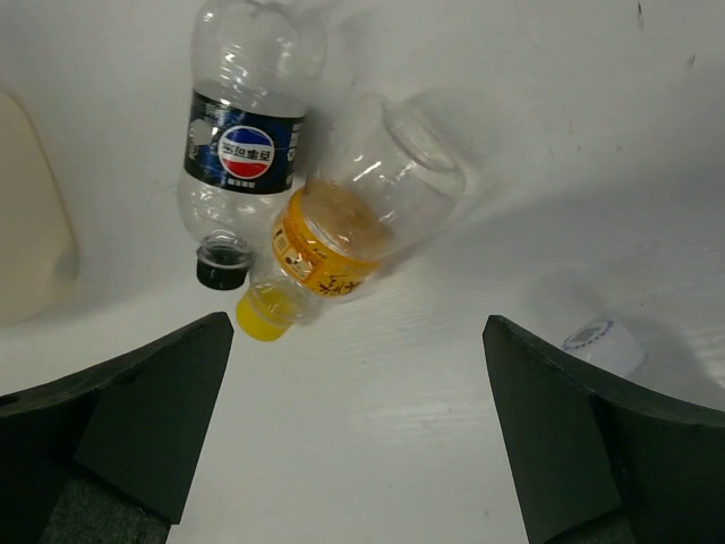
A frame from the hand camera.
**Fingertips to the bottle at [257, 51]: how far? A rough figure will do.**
13 centimeters

